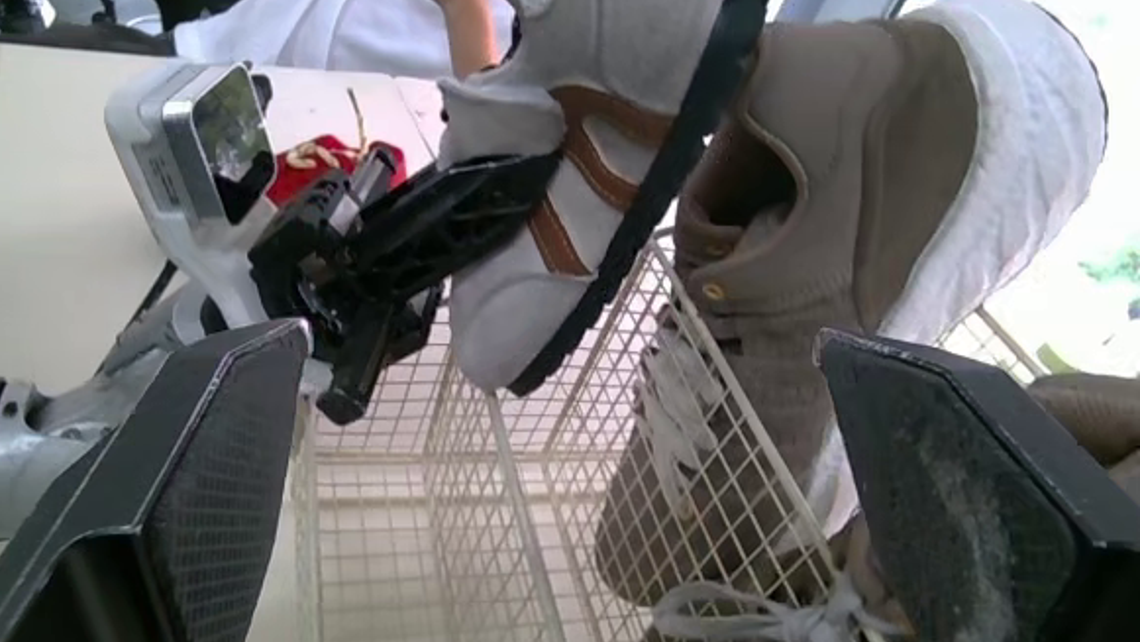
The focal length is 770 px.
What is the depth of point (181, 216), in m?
0.229
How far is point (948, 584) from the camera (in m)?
0.073
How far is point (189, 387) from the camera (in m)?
0.073
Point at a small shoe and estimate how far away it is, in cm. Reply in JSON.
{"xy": [640, 16], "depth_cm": 19.7}
